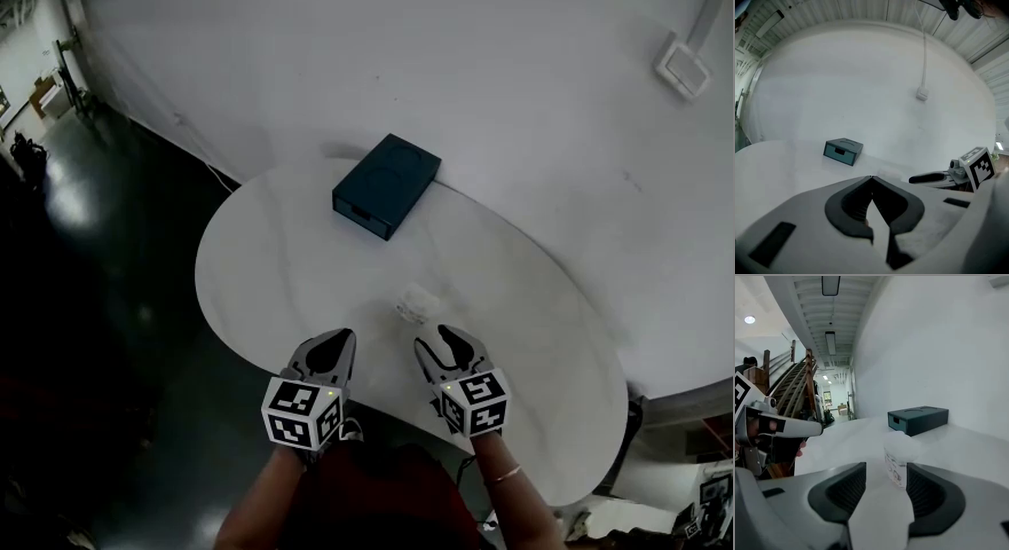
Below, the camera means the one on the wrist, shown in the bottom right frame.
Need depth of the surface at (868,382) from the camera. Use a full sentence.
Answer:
The photo places the surface at (868,382) at a depth of 58.8in.
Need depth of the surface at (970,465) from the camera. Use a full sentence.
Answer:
The photo places the surface at (970,465) at a depth of 5.2in.
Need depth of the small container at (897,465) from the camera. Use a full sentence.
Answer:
The photo places the small container at (897,465) at a depth of 5.1in.
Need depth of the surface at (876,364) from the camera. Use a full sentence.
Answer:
The photo places the surface at (876,364) at a depth of 44.3in.
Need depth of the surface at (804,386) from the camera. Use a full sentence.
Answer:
The photo places the surface at (804,386) at a depth of 80.9in.
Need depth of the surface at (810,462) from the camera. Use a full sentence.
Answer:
The photo places the surface at (810,462) at a depth of 9.2in.
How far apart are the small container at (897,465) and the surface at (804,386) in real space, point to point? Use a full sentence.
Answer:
The surface at (804,386) lies at a distance from the small container at (897,465) of about 102.6in.
